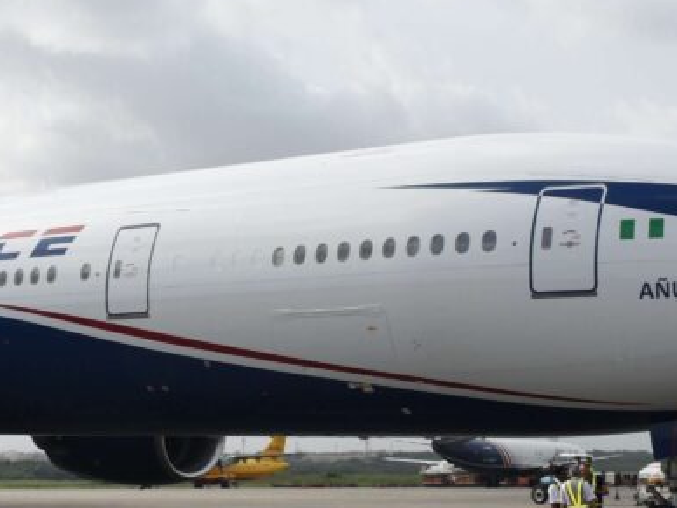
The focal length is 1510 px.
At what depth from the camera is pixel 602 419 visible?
1423cm

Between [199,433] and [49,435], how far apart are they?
2.66 m

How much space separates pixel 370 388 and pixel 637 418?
2.57m

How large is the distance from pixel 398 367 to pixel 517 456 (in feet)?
157

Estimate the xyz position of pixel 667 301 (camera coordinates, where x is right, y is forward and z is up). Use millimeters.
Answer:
(2880, 13648, -425)

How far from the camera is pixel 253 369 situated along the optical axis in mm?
15560

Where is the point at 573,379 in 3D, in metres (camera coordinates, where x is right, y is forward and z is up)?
(2.13, 14.01, -1.15)

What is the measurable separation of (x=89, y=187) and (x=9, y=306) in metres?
1.99

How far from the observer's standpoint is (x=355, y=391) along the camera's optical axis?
15.1 metres

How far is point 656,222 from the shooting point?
13897mm

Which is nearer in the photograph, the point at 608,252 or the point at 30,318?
the point at 608,252

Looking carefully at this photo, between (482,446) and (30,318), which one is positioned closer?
(30,318)

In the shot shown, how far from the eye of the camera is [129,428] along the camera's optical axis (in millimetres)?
17286

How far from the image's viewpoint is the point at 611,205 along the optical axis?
46.3 feet

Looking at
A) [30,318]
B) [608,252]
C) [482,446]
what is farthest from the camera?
[482,446]

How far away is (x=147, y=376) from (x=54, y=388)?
1.51 m

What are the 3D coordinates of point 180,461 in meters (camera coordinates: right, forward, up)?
(-2.32, 21.99, -3.05)

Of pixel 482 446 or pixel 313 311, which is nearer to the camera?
pixel 313 311

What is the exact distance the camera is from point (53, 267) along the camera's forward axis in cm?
1721

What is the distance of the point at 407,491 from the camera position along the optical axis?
2088 inches

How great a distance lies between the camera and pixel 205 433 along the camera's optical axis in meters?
17.0

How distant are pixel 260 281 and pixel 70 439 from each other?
310 inches

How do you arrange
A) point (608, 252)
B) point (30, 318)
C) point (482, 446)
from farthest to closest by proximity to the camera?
point (482, 446)
point (30, 318)
point (608, 252)
